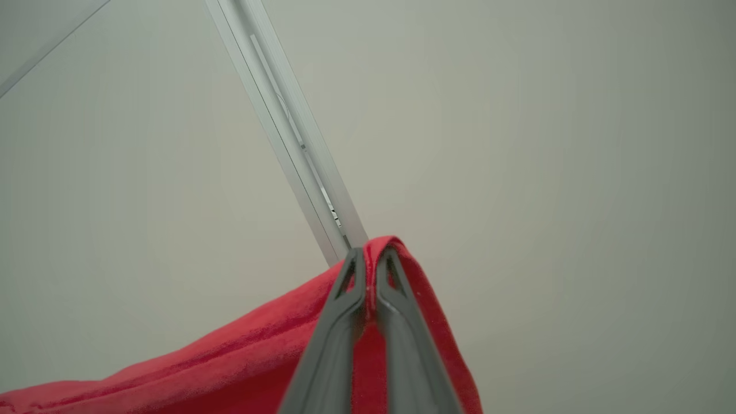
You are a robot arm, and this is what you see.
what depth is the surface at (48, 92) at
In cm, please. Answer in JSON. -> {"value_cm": 47.6}
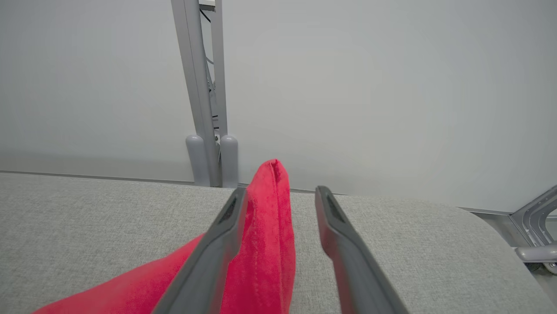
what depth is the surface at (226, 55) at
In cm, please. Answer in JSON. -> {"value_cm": 35.5}
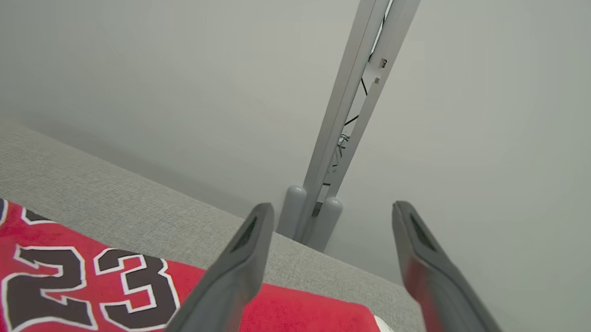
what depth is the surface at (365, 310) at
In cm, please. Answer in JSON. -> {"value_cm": 26.2}
